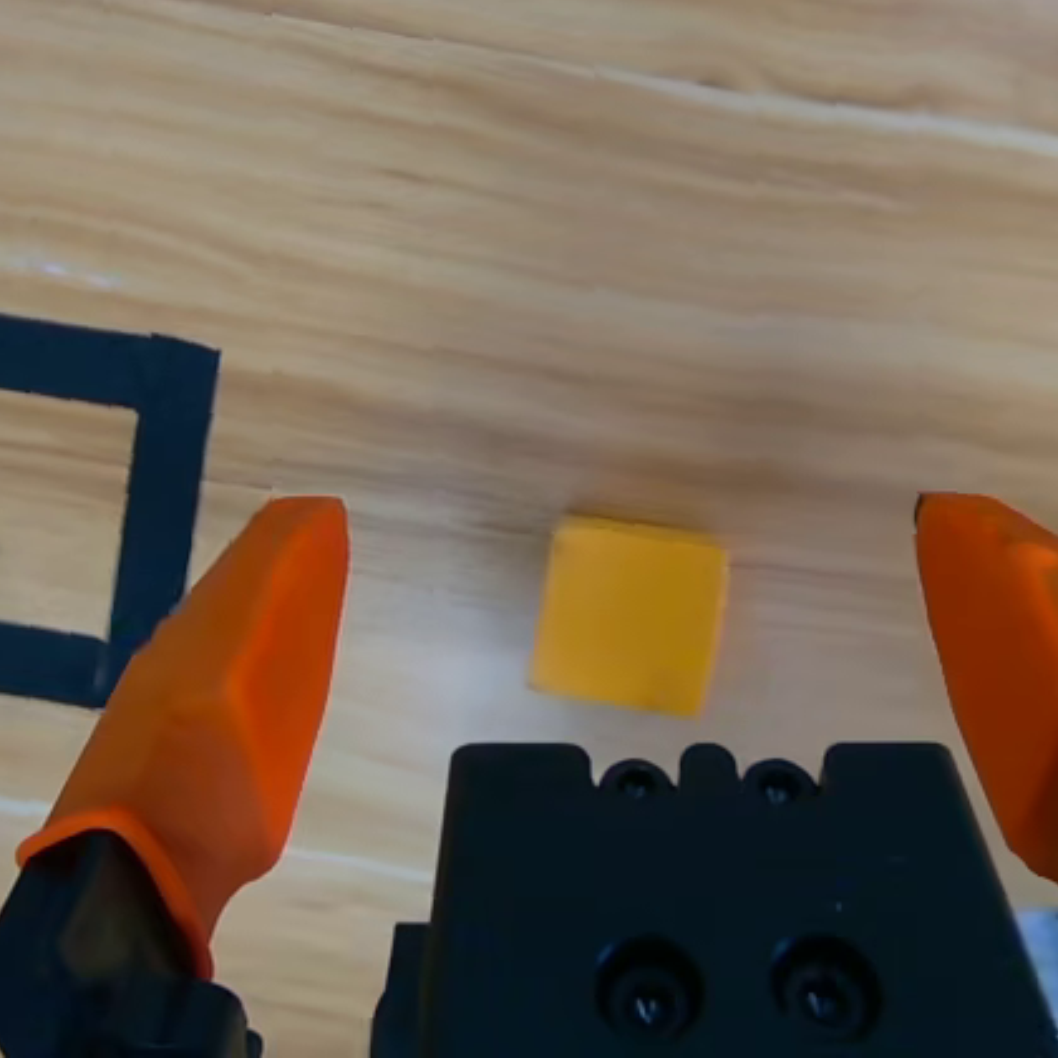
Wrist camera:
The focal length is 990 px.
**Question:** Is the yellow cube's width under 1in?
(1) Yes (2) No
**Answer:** 2

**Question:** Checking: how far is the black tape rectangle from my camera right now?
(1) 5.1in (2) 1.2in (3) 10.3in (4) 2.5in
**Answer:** 3

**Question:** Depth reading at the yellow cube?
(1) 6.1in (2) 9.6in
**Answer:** 2

